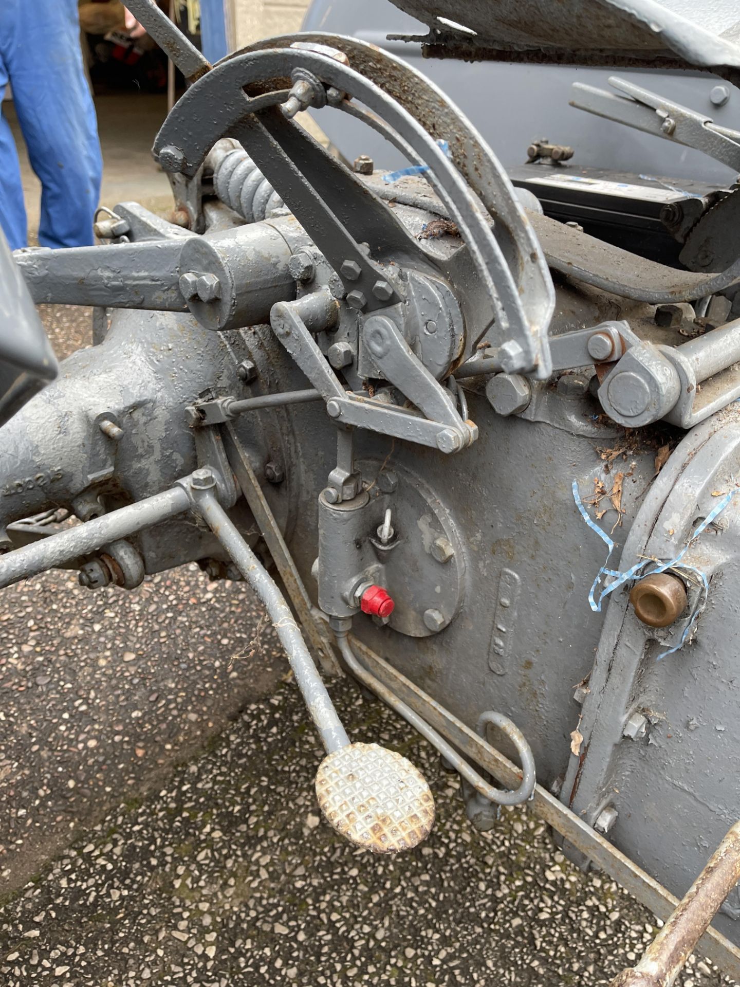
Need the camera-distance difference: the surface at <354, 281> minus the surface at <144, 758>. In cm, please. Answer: -36 centimetres
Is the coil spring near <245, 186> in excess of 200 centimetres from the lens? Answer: no
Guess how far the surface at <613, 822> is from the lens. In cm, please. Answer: 89 centimetres
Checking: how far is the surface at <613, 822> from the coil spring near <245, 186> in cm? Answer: 57 centimetres
